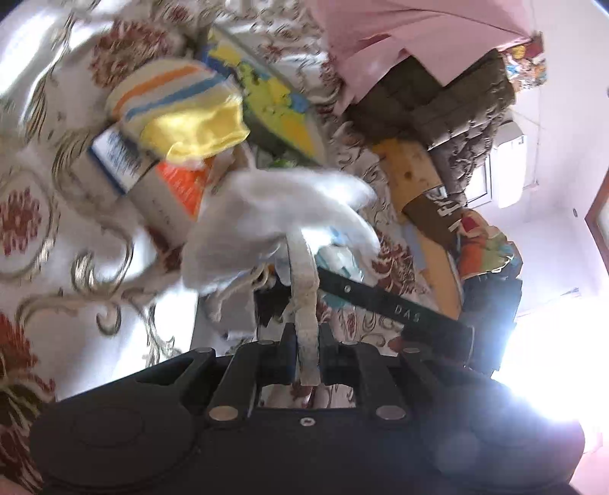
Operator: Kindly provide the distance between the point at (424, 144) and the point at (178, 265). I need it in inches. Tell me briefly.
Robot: approx 31 in
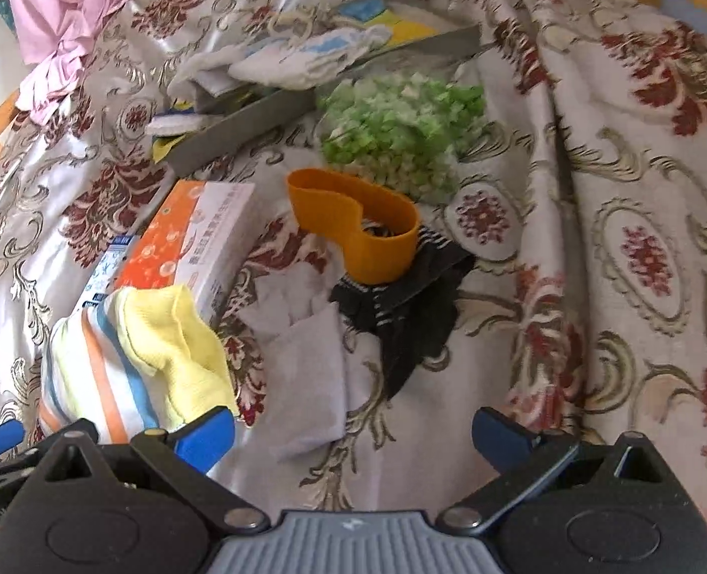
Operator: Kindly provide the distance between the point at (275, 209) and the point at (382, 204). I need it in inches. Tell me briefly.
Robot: approx 4 in
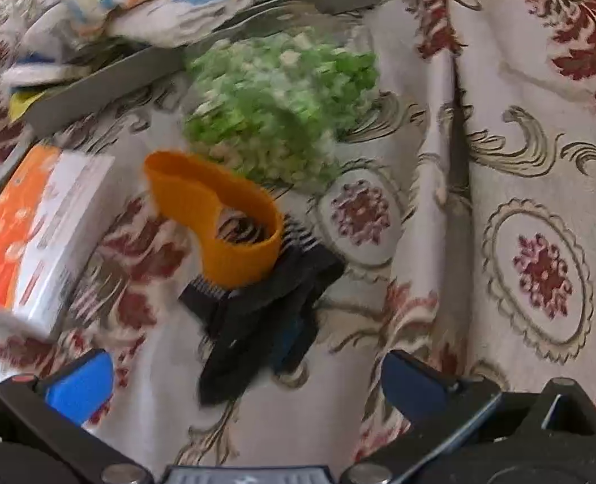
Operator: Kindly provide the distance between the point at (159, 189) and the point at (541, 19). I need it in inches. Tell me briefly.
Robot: approx 12 in
